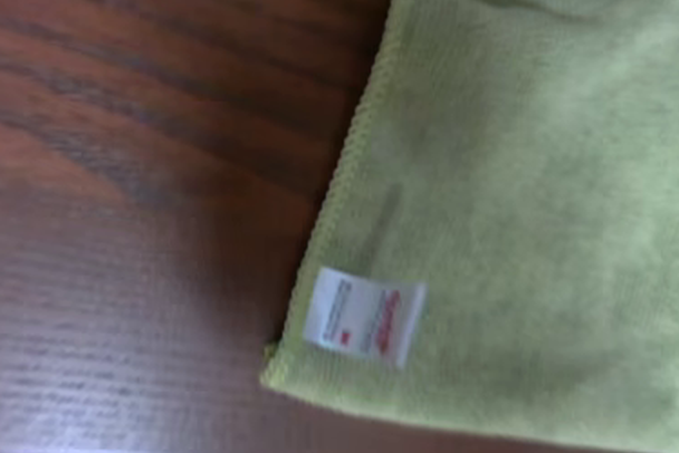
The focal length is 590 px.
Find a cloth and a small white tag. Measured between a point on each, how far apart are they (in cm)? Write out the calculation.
Cloth: pixel (647, 160), depth ≈ 18.6 cm
Small white tag: pixel (364, 310), depth ≈ 17.1 cm
Gap in the image plane ≈ 10.2 cm
Depth gap = 18.6 - 17.1 = 1.5 cm
Straight-line distance = √(gap in the image plane² + depth gap²) = √(10.2² + 1.5²) = 10.3 cm
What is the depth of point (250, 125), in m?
0.158
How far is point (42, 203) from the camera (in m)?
0.148
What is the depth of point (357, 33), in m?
0.160
